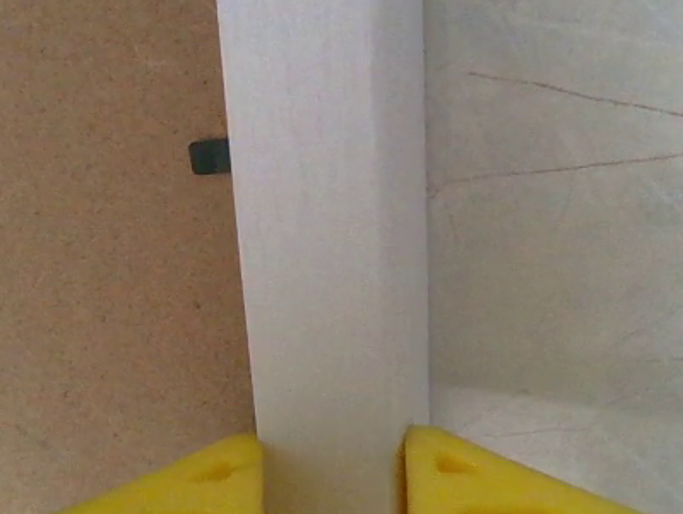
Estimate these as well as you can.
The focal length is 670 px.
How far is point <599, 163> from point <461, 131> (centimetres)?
2 centimetres
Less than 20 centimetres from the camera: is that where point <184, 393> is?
yes
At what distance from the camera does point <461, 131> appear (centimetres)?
9 centimetres
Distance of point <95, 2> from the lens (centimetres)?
10 centimetres
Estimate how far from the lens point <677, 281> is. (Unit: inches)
4 inches
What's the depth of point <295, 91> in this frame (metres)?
0.07 metres
